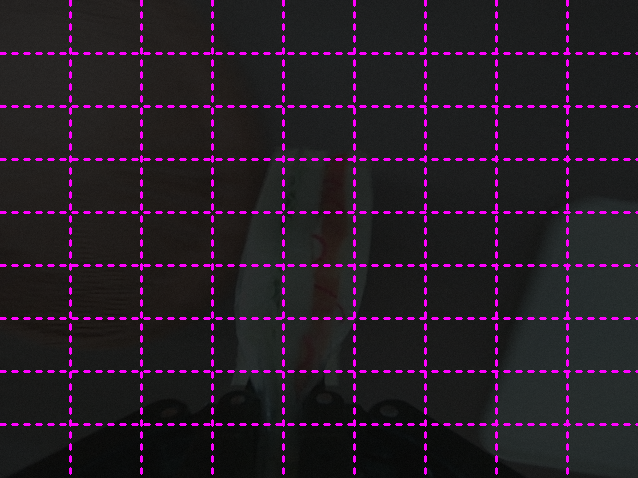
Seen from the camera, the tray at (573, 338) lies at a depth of 35 cm.
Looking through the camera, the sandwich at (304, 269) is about 14 cm away.
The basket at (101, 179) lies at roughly 31 cm from the camera.
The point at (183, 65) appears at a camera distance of 27 cm.
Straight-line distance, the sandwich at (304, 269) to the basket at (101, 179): 25 cm.
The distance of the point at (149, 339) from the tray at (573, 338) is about 37 cm.
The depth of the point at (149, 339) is 30 cm.
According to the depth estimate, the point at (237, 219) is 28 cm from the camera.
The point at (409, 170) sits 31 cm from the camera.
